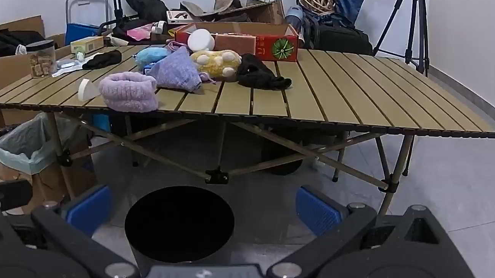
<question>Viewed in portrait after an anticlockwise quarter-turn, does the fluffy lilac pouch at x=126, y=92 lie toward the top or bottom?
1: top 2: bottom</question>
<answer>2</answer>
<question>If a finger tracing straight across the picture must touch the fluffy lilac pouch before the yellow plush, does it start from the right or left?
1: left 2: right</question>
<answer>1</answer>
